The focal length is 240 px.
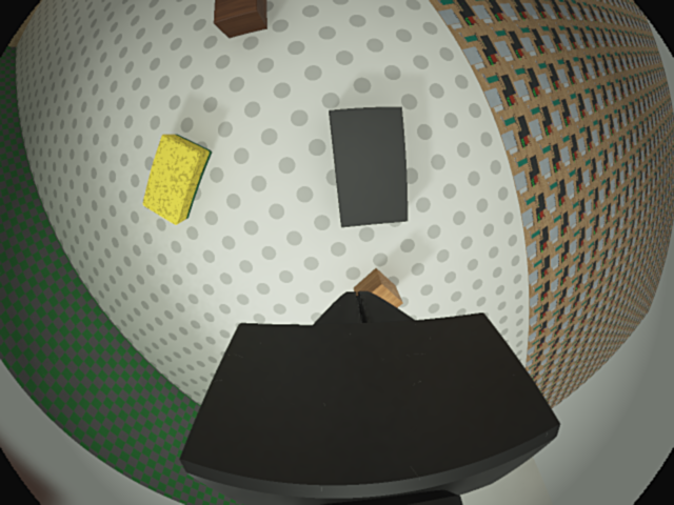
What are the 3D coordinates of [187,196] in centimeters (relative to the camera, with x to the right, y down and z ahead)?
(-15.6, -5.9, 21.5)

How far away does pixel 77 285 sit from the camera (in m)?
0.27

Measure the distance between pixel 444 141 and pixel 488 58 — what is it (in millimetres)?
977

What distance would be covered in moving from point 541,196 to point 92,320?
1.67 meters

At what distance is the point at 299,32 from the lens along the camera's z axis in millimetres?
169

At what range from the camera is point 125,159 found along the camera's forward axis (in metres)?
0.21

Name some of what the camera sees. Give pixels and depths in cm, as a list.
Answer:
- box (370, 165): 20.4 cm
- sponge (175, 177): 19.9 cm
- block (379, 287): 24.4 cm

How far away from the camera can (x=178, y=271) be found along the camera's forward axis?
0.898 ft

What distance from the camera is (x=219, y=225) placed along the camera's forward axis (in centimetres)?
25.1

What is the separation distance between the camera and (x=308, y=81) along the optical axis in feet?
0.63

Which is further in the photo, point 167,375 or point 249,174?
point 167,375

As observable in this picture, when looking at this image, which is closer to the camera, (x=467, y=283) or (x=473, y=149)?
(x=473, y=149)

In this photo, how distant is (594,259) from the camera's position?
1063 millimetres

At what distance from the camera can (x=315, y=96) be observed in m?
0.20

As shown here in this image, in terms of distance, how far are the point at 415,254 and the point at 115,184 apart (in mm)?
404

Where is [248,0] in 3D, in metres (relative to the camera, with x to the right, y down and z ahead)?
(-0.079, -0.225, 0.120)

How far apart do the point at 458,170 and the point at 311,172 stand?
0.522ft

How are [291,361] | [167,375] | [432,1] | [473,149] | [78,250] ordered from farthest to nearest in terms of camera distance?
[432,1] → [167,375] → [78,250] → [473,149] → [291,361]
